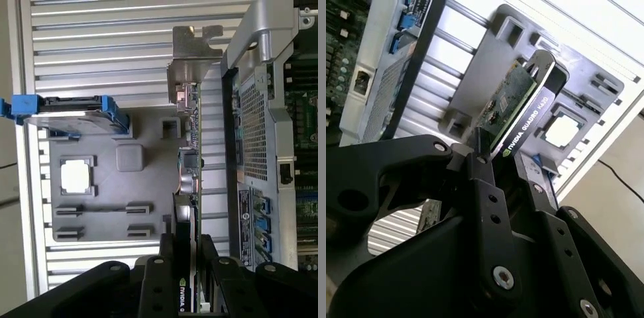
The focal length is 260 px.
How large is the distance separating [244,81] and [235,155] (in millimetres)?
110

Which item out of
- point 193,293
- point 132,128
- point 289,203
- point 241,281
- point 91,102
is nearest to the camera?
point 241,281

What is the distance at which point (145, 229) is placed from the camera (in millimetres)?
393

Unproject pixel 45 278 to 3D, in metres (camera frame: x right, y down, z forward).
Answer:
(-0.186, 0.195, 0.429)

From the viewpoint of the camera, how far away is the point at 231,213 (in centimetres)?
39.6

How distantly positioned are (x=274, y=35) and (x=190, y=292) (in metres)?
0.236

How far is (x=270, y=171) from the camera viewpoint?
0.258 m

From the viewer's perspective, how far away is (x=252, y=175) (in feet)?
1.053

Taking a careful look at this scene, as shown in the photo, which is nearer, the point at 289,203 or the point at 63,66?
the point at 289,203

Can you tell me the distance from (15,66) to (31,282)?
0.351 m

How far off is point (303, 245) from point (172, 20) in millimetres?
405

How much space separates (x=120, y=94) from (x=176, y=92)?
25.3 cm

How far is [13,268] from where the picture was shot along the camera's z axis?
4.353 feet

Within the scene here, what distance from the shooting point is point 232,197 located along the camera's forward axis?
15.58 inches

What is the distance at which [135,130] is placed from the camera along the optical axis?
0.405 m

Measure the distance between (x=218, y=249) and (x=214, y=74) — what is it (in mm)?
277

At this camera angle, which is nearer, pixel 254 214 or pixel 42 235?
pixel 254 214

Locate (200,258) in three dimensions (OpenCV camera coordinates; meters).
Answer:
(0.023, 0.056, 0.147)

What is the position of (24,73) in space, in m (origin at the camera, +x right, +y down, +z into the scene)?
(-0.218, -0.138, 0.431)

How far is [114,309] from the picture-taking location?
0.103 m

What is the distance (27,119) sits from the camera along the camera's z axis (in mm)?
286

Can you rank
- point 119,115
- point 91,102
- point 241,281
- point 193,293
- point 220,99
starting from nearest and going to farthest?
point 241,281
point 193,293
point 91,102
point 119,115
point 220,99

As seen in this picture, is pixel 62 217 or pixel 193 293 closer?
pixel 193 293
